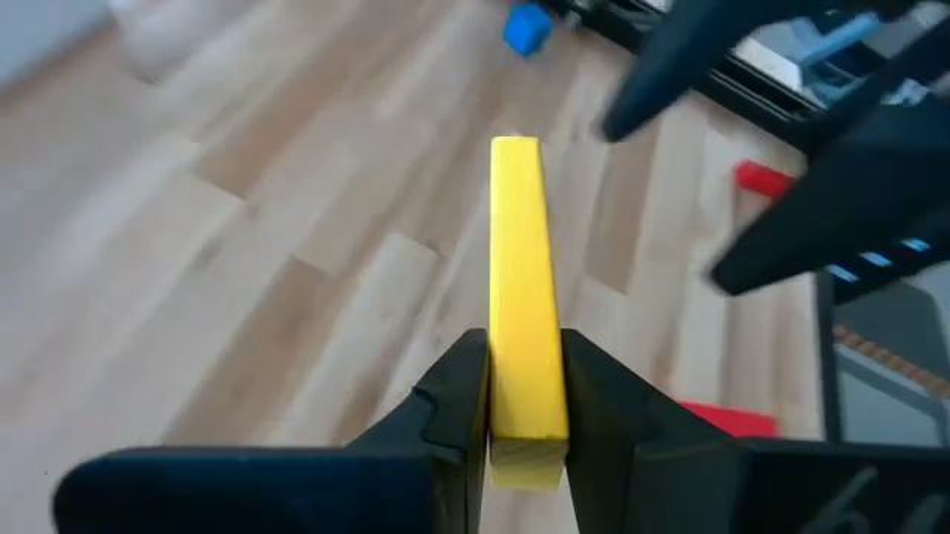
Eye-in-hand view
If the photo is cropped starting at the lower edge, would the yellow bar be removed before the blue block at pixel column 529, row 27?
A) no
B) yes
B
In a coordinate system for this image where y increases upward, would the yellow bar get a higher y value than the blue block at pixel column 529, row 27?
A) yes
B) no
B
